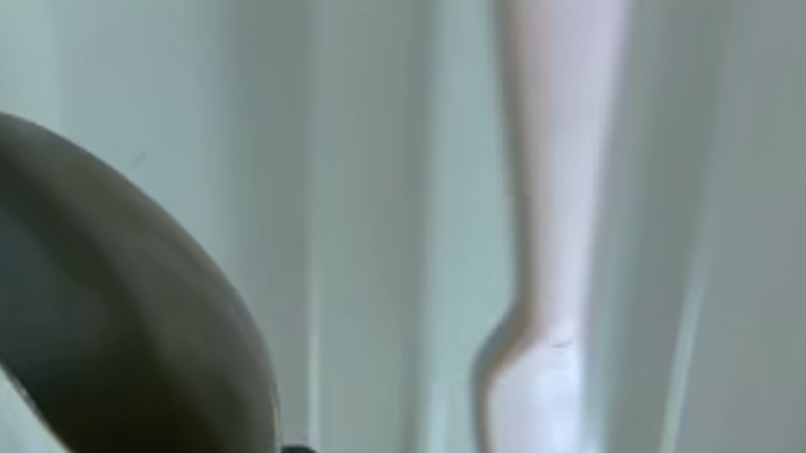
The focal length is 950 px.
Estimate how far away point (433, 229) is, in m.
0.200
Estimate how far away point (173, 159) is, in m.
0.192
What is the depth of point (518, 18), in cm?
18.6
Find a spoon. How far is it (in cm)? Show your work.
Location: (103, 305)
Edges: (22, 394), (200, 251)
Size in the image = sqrt((200 - 22)^2 + (394 - 251)^2) = 228 px
True size ≈ 1.9 cm
Distance = focal length * true size / size in the image = 950 * 1.9 / 228 = 7.9 cm
